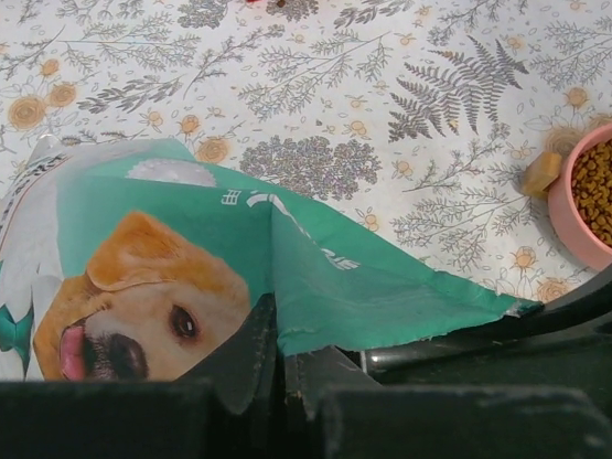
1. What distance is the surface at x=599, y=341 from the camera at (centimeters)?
14.4 centimeters.
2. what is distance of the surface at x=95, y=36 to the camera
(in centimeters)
50.8 centimeters.
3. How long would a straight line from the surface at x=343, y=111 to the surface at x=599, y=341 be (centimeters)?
36.1 centimeters.
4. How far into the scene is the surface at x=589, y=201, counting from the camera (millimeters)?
390 millimeters.
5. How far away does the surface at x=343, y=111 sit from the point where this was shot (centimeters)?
46.9 centimeters.
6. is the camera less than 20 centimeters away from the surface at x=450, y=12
No.
